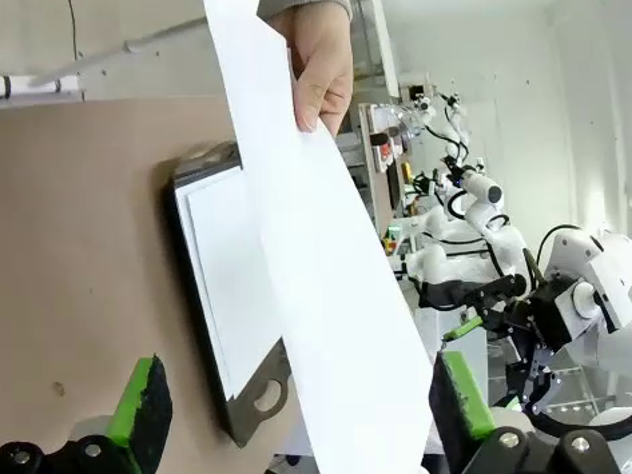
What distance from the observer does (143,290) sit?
493mm

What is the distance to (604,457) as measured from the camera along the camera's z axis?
0.08 meters

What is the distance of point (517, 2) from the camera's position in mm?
4192

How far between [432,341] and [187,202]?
2071 mm

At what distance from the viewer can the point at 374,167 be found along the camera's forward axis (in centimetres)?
209.7

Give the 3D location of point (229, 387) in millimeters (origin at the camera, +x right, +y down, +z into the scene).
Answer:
(-118, 209, 637)

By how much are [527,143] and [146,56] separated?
4110 millimetres

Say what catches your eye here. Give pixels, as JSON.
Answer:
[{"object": "sheet", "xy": [303, 251]}]

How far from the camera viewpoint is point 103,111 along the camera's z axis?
44.7 centimetres

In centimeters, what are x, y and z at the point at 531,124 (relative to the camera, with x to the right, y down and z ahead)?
(230.4, -116.7, 469.6)

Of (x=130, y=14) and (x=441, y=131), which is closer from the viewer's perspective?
(x=130, y=14)

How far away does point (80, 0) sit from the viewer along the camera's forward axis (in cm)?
154.2

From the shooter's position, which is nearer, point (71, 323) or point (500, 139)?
point (71, 323)

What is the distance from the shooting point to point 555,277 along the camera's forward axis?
0.51 metres

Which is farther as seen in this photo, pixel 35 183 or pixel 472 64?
pixel 472 64

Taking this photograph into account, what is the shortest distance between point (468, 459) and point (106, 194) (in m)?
0.43

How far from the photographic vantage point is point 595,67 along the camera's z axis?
3565 millimetres

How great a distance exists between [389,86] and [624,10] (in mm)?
1910
